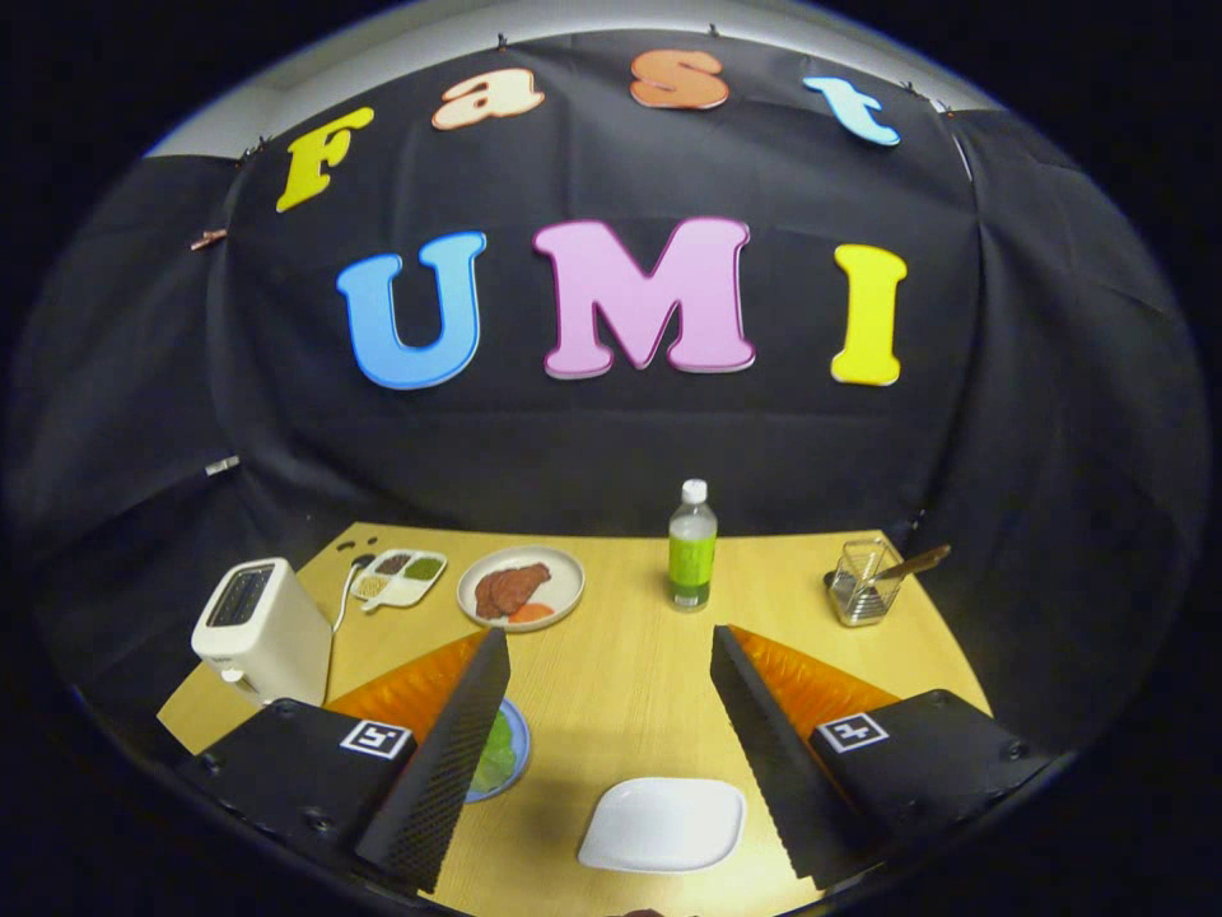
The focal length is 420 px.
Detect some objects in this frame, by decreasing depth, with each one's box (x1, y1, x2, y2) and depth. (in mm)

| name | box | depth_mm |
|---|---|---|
| white plate | [457, 545, 584, 632] | 613 |
| white plate | [350, 548, 448, 611] | 601 |
| purple letter M | [533, 218, 755, 380] | 592 |
| brown steak | [475, 563, 551, 620] | 582 |
| green labelled bottle | [668, 479, 717, 610] | 499 |
| glass cup | [830, 536, 905, 627] | 469 |
| green vegetable | [471, 711, 516, 793] | 303 |

